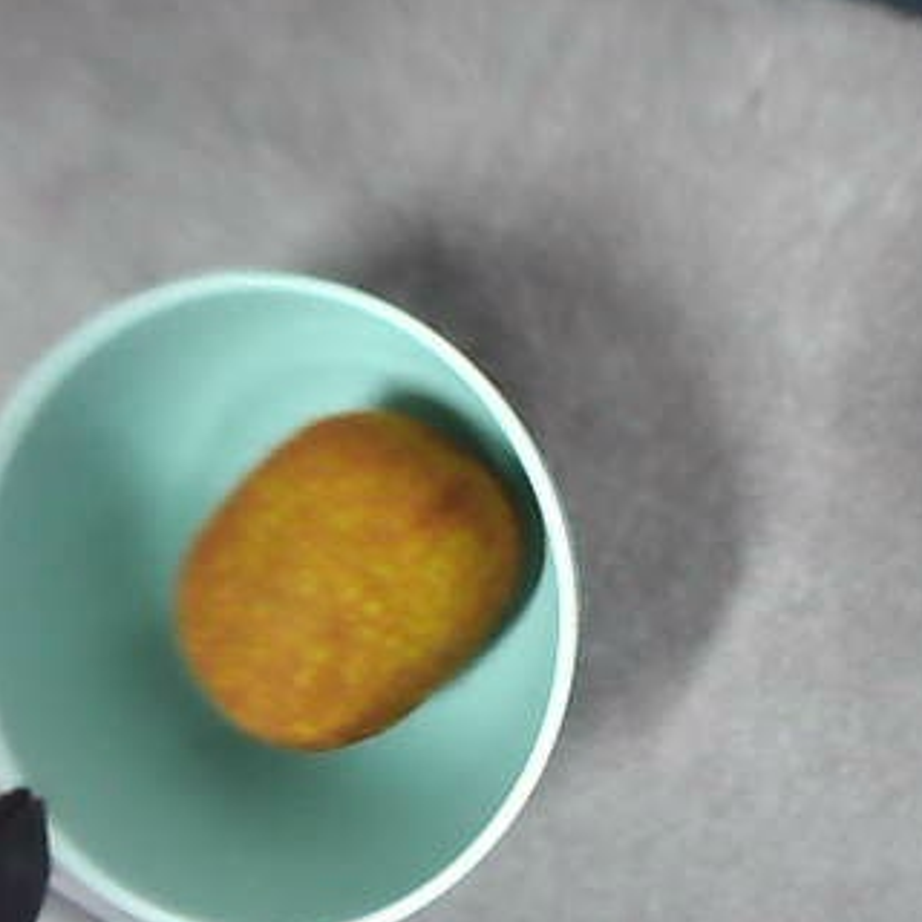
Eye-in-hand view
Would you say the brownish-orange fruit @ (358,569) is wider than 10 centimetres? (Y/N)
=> N
